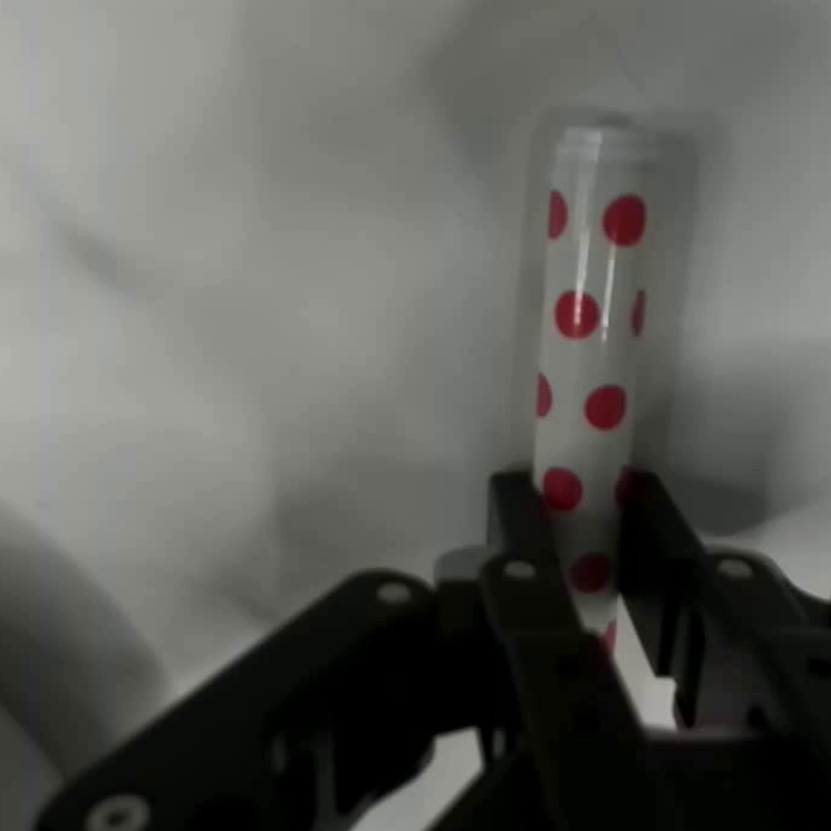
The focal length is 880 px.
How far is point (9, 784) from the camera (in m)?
0.147
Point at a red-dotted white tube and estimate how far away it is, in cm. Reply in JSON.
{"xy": [600, 238], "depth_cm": 14.8}
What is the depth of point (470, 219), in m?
0.161
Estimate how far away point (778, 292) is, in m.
0.164
